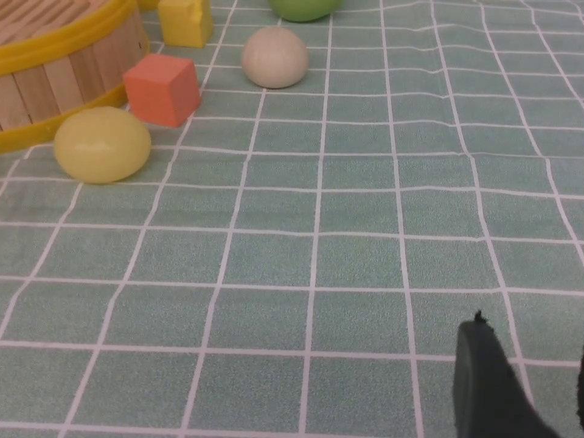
depth to the surface at (33,269) (millimetres) ... 308
the surface at (33,269) / the surface at (127,180) distance (millimetres) ... 81
nearer to lens (the surface at (575,225) / the surface at (127,180)) ... surface at (575,225)
